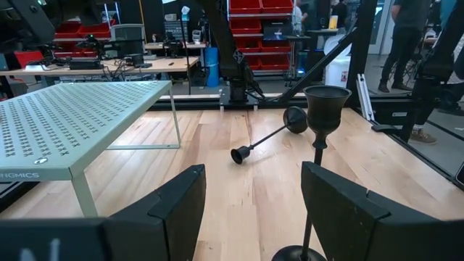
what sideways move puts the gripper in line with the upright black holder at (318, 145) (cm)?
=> 5.3 centimetres right
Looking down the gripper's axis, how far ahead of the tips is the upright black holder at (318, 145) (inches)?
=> approx. 2.5 inches
